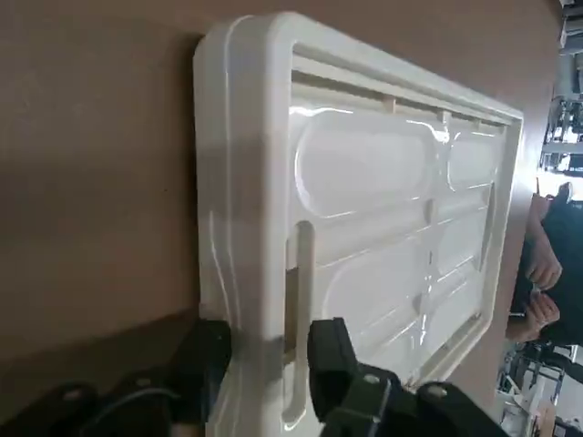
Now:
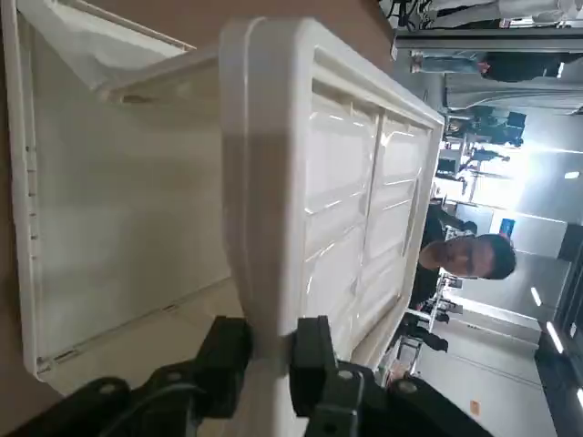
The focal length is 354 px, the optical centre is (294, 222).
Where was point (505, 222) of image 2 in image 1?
out of view
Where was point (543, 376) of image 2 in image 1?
out of view
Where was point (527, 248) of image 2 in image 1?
out of view
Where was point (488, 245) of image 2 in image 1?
out of view
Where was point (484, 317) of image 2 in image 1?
out of view
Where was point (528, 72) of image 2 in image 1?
out of view
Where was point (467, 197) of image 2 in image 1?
out of view
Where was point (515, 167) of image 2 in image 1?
out of view
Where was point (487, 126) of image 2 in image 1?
out of view
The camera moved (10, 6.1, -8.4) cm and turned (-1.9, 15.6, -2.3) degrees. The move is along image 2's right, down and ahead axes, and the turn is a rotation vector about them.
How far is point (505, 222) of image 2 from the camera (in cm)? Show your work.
In image 1: out of view, so can't triangulate
Estimated depth ≈ 648.8 cm
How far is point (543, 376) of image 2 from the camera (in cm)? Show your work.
In image 1: out of view, so can't triangulate
Estimated depth ≈ 610.8 cm
